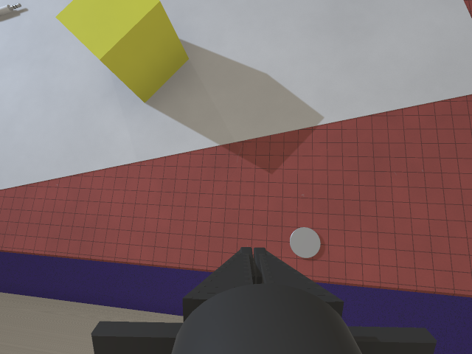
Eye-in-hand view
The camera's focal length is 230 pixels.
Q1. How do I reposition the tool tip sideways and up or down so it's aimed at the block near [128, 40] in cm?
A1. 9.1 cm left and 13.9 cm up

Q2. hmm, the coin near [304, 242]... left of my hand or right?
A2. right

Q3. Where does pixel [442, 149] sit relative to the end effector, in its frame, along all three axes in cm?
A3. 15.2 cm right, 5.8 cm up and 6.3 cm forward

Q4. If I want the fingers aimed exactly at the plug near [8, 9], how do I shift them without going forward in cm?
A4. 28.5 cm left and 21.1 cm up

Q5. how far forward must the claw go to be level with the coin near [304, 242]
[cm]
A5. approximately 4.5 cm

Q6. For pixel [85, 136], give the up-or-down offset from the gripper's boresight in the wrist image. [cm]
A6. 6.5 cm up

